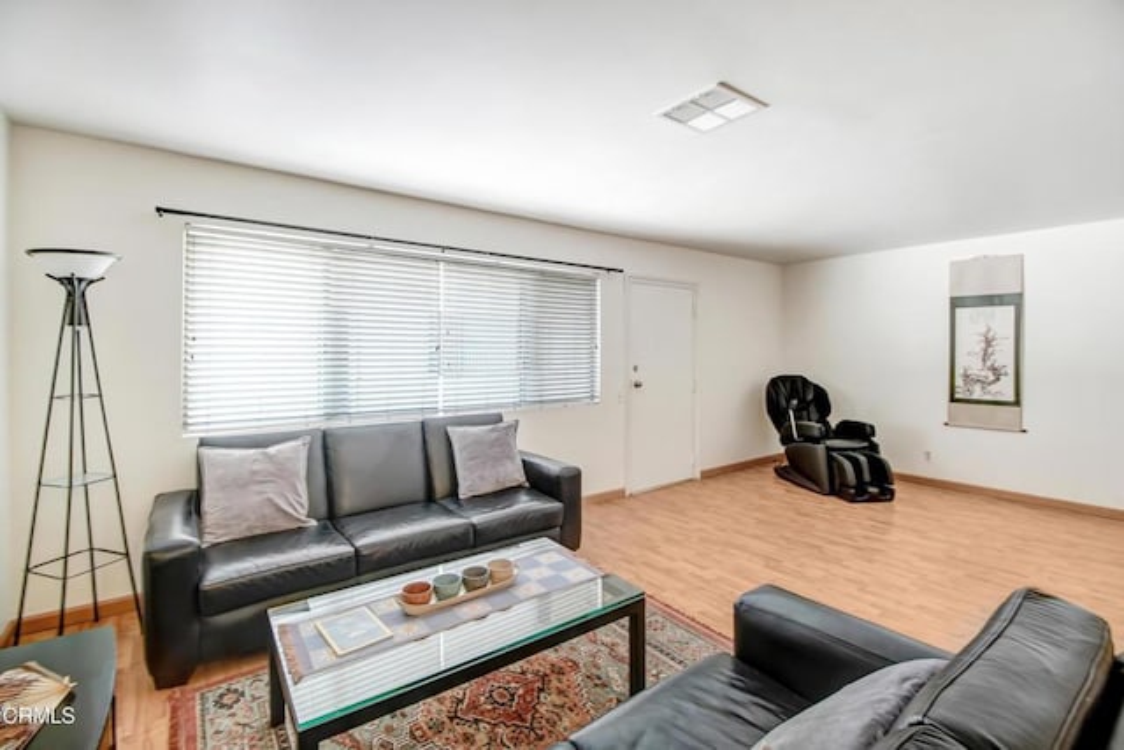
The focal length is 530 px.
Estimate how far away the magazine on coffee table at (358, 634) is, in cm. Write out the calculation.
Opposite edges: (314, 622), (393, 634)
Real span ~ 26.1 cm
Span in pixels = sqrt((393 - 314)**2 + (634 - 622)**2) = 80 px
Distance = focal length * real span / span in pixels = 530 * 26.1 / 80 = 172.9 cm
